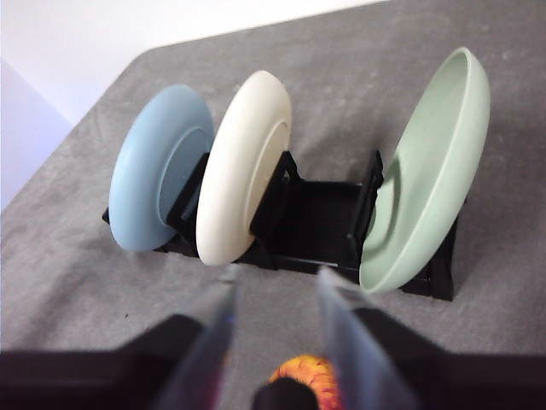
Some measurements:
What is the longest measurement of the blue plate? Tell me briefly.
190 millimetres end to end.

